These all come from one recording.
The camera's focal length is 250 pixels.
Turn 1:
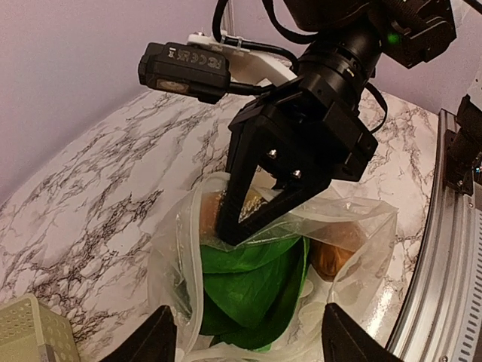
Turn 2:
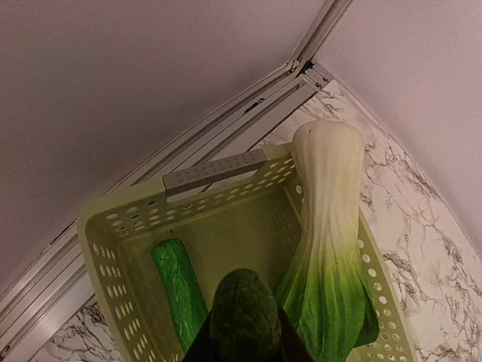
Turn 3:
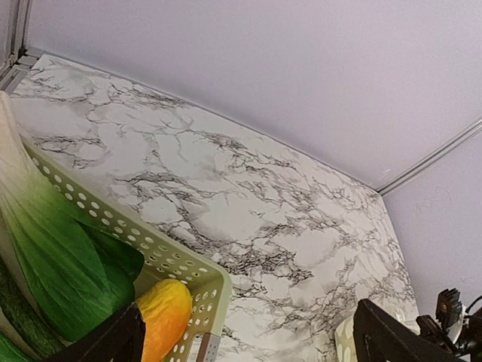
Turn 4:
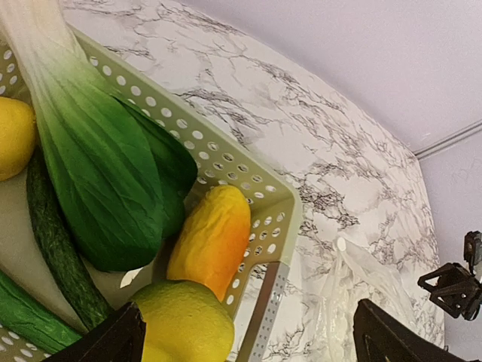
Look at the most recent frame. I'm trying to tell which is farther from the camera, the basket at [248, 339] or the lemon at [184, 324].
The basket.
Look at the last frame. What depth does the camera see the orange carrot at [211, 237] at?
Approximately 183 millimeters.
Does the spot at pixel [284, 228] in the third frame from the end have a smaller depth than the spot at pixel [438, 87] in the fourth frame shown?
Yes.
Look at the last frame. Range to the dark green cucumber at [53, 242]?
Approximately 141 millimeters.
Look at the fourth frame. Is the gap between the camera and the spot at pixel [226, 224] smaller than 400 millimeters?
Yes.
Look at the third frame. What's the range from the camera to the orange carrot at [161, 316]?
Approximately 199 millimeters.
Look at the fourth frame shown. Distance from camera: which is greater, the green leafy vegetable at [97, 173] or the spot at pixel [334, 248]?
The spot at pixel [334, 248].
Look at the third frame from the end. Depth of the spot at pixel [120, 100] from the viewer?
Approximately 183 millimeters.
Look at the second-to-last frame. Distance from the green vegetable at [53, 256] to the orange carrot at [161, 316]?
Approximately 108 millimeters.
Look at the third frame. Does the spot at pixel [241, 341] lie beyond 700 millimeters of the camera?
No.
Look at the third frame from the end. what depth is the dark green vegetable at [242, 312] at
Approximately 67 millimeters.
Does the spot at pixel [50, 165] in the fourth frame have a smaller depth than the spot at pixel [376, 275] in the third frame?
Yes.
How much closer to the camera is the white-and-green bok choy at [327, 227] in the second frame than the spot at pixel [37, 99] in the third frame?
97 millimeters.
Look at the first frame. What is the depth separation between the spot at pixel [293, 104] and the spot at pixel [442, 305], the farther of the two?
Approximately 99 millimeters.
